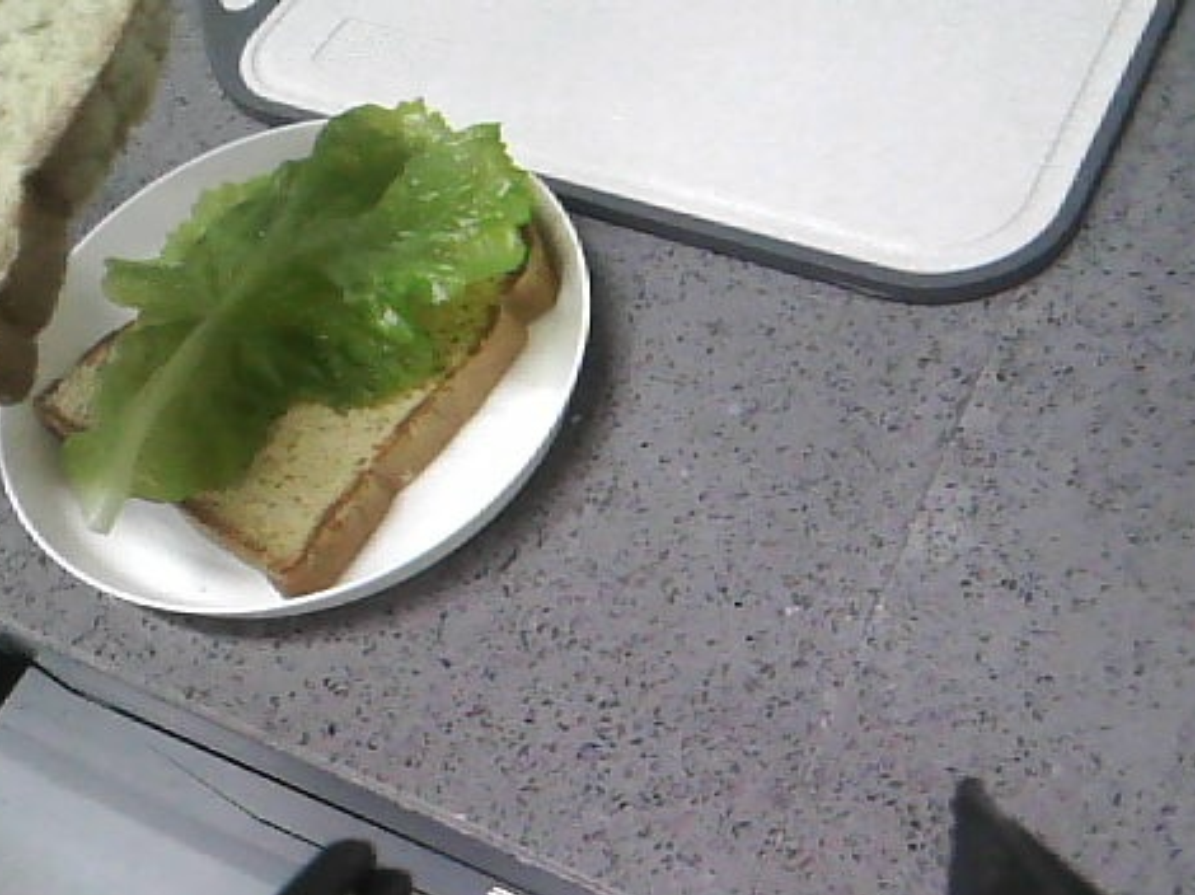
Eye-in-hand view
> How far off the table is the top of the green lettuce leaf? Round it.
5 cm
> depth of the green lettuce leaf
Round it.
35 cm
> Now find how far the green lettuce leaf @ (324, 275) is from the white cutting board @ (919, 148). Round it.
19 cm
